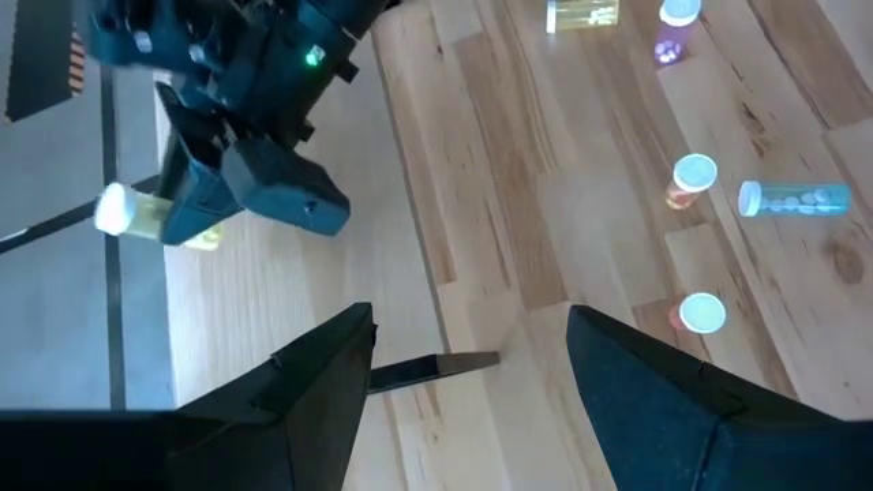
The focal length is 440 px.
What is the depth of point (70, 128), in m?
2.015
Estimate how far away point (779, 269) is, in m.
0.332
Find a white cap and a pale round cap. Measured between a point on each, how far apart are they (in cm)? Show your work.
White cap: at (701, 307), depth ≈ 29.1 cm
Pale round cap: at (750, 190), depth ≈ 33.0 cm
Difference across the image ≈ 10.3 cm
Depth difference = 33.0 - 29.1 = 3.9 cm
Total distance = √(difference across the image² + depth difference²) = √(10.3² + 3.9²) = 11.0 cm
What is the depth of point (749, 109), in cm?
36.1
